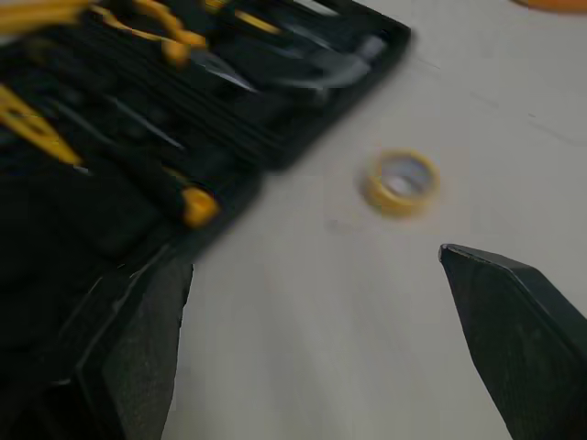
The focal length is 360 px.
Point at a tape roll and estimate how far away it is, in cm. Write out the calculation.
Pixel: (402, 178)
Edge pixels: (373, 166), (428, 200)
Size in the image = sqrt((428 - 373)^2 + (200 - 166)^2) = 65 px
True size ≈ 4.2 cm
Distance = focal length * true size / size in the image = 360 * 4.2 / 65 = 23.3 cm
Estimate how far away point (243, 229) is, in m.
0.220
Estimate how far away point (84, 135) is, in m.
0.237
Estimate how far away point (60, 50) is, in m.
0.271
